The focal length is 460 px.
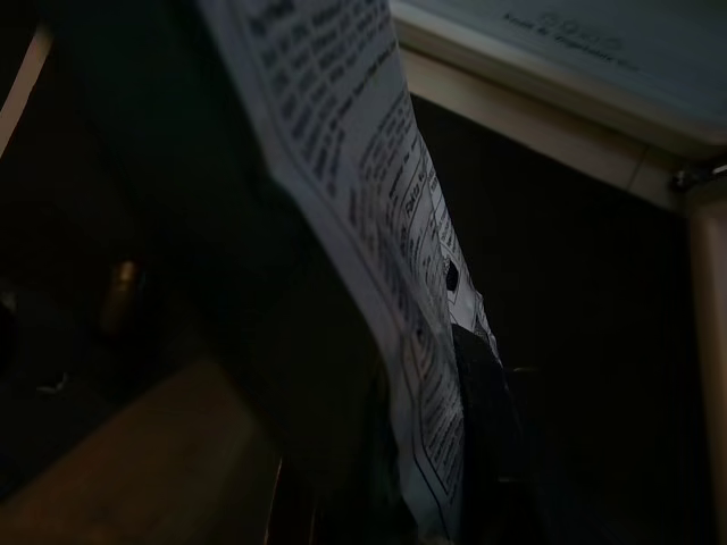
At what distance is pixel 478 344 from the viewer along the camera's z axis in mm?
78

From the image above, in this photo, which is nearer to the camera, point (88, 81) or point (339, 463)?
point (88, 81)

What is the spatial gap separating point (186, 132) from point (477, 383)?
5.3 centimetres

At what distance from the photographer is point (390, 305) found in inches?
2.50

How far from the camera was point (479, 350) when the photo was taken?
0.249 ft

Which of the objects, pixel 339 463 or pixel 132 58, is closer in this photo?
pixel 132 58

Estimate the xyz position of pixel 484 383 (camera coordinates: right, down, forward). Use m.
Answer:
(0.018, 0.018, 0.069)

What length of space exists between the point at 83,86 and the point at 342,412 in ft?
0.147

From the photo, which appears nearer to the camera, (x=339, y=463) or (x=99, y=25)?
(x=99, y=25)

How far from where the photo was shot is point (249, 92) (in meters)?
0.043

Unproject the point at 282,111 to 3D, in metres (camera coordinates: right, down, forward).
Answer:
(-0.008, -0.016, 0.048)

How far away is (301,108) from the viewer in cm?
5.1

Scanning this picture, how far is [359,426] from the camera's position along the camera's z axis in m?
0.060

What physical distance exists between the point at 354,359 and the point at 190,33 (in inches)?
1.54

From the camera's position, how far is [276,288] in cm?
5.1

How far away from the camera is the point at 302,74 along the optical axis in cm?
5.1

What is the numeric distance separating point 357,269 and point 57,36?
3.7 cm

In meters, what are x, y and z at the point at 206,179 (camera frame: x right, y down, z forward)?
(-0.015, -0.008, 0.045)

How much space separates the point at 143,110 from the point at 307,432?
4.1 cm

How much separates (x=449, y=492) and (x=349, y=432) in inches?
0.65

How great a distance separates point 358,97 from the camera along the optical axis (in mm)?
64
